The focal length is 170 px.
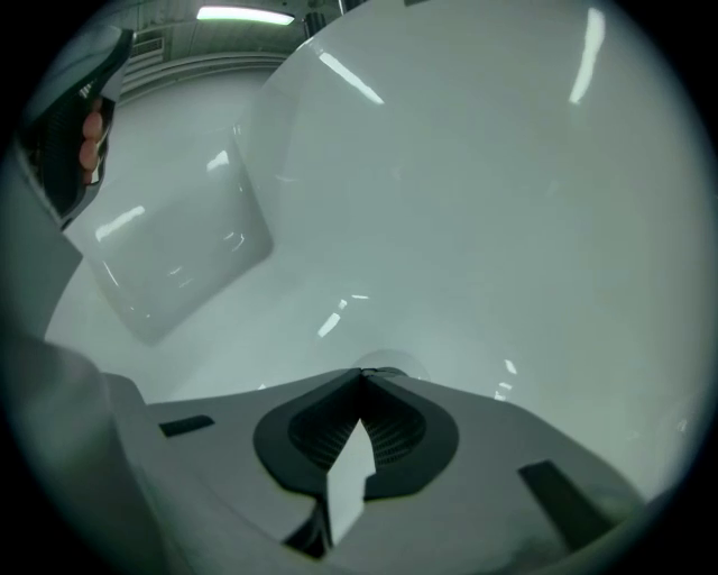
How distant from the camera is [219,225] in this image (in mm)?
396

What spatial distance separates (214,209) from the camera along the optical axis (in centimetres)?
38.8

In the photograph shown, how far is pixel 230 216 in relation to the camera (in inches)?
15.82

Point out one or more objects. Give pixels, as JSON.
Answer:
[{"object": "raised squarish ledge", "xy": [181, 258]}]

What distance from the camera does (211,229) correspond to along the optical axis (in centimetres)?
39.0
